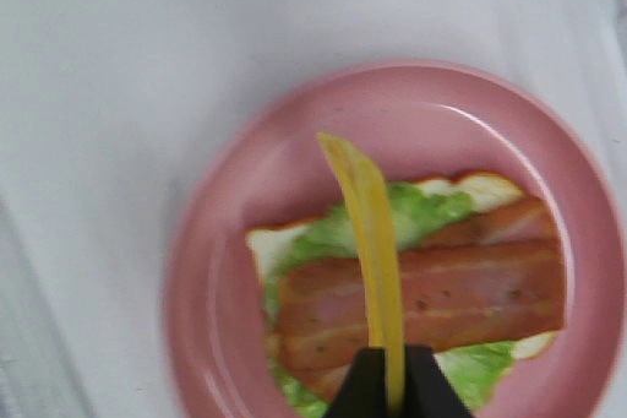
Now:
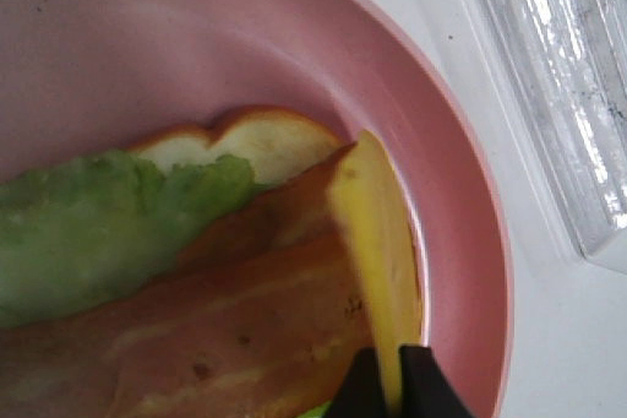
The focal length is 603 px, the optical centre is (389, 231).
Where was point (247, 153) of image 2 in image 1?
[471, 193]
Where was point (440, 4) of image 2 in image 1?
[609, 118]
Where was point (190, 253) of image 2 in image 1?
[433, 240]
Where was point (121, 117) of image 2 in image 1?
[407, 166]
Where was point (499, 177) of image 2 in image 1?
out of view
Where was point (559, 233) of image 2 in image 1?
out of view
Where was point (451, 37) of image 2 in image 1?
[617, 141]
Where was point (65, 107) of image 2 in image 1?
[382, 158]
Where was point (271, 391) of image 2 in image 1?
[462, 327]
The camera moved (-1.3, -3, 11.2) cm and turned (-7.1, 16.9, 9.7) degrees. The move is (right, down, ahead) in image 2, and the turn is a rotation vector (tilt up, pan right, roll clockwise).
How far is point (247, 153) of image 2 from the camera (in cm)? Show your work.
Same point in image 1: (471, 193)
Lens distortion: small
With the camera's turn undone = (471, 193) rotated by (7.1, -16.9, -9.7) degrees = (278, 118)
Parallax in y = 118 − 153 = -35 px
Pixels from centre = 118 − 231 = -113 px
Depth = (focal length × move down − pixels from centre × move ahead) ÷ parallax = (603 × (-3) − (-113) × 11.2) ÷ (-35) = (-1809 − (-1265.6)) ÷ (-35) = -543.4 ÷ (-35) = 15.5 cm
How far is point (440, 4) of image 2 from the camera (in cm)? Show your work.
Same point in image 1: (609, 118)
Lens distortion: small
With the camera's turn undone = (609, 118) rotated by (7.1, -16.9, -9.7) degrees = (399, 27)
Parallax in x = 399 − 440 = -41 px
Pixels from centre = 399 − 389 = 10 px
Depth = (focal length × move right − pixels from centre × move ahead) ÷ parallax = (603 × (-1.3) − 10 × 11.2) ÷ (-41) = (-783.9 − 112) ÷ (-41) = -895.9 ÷ (-41) = 21.9 cm
